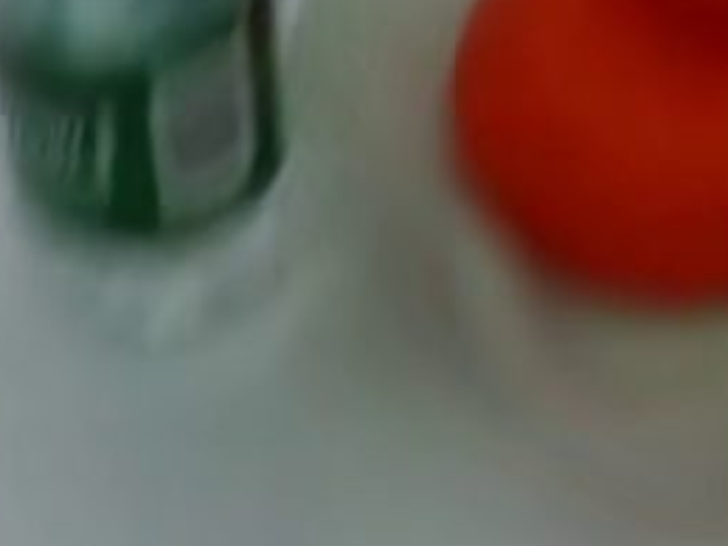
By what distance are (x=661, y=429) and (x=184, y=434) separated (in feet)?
0.322

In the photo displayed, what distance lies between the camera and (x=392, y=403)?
0.360 metres

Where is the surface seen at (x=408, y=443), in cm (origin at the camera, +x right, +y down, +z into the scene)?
(0.9, 3.5, 35.4)

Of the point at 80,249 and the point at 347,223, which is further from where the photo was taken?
the point at 347,223

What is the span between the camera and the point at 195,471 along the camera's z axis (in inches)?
13.78

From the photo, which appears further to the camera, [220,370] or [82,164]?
[220,370]

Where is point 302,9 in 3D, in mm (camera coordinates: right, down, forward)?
(-13, -54, 351)

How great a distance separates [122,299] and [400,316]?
0.063 metres

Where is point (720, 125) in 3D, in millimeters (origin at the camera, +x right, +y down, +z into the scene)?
(67, -28, 333)

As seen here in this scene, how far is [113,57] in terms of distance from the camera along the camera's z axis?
301 millimetres

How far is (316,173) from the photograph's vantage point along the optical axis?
0.400 m

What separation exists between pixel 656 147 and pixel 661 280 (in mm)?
26

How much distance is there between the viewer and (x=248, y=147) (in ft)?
1.082

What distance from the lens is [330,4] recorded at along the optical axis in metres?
0.353

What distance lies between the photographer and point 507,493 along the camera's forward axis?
346mm

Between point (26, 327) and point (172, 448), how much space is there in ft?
0.156

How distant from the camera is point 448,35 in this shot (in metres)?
0.386

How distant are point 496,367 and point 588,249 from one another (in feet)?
0.126

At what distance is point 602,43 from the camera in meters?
0.337

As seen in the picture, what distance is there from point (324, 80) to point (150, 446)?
84 mm
